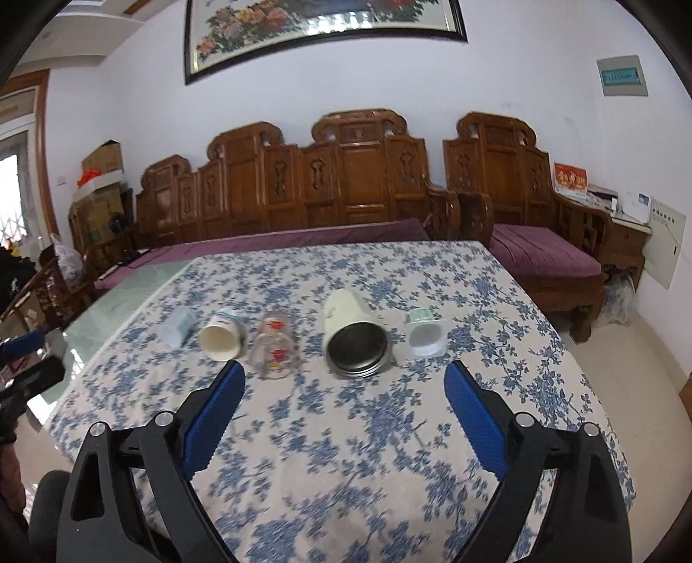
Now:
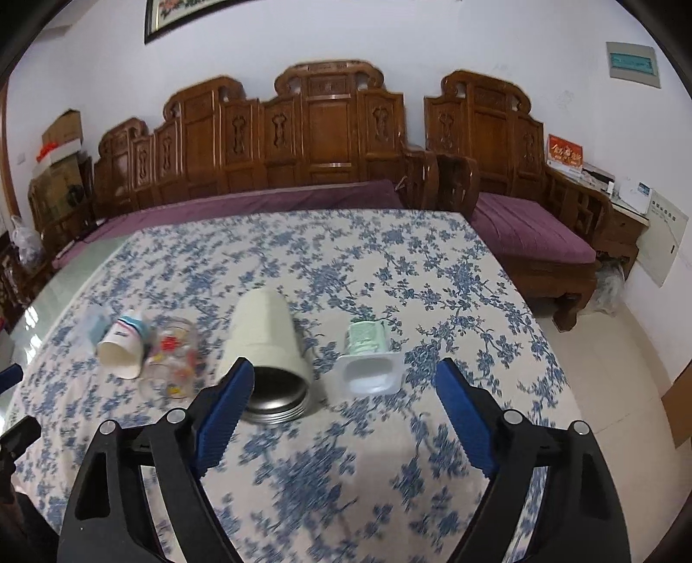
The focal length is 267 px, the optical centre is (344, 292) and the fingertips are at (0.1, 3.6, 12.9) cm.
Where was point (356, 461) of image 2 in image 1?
[421, 397]
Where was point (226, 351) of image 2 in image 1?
[327, 326]
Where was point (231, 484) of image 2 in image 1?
[329, 422]
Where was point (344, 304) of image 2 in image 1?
[398, 305]
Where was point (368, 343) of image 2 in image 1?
[424, 318]
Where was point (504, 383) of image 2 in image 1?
[520, 349]
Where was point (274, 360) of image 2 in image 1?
[371, 321]
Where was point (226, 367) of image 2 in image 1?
[330, 335]
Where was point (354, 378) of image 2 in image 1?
[415, 345]
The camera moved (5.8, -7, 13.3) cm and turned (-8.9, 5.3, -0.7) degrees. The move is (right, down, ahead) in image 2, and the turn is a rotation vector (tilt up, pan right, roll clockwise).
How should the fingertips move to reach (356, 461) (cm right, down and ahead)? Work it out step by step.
In image 1: (421, 397)
Lens distortion: too large to triangulate
Depth by eye ≈ 20.9 cm
Right of the camera ≈ 1.0 cm
Down from the camera ≈ 15.5 cm
Offset = (right, down, depth) − fingertips = (1.0, 15.5, 20.9) − (0.1, 3.6, 12.9) = (0.9, 11.9, 8.0) cm
Would closing now pinch that exact spot? no
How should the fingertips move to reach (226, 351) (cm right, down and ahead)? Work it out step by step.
In image 1: (327, 326)
Lens distortion: too large to triangulate
Depth by eye ≈ 22.0 cm
Right of the camera ≈ -10.6 cm
Down from the camera ≈ 5.4 cm
Offset = (right, down, depth) − fingertips = (-10.6, 5.4, 22.0) − (0.1, 3.6, 12.9) = (-10.7, 1.8, 9.1) cm
Would closing now pinch that exact spot? no
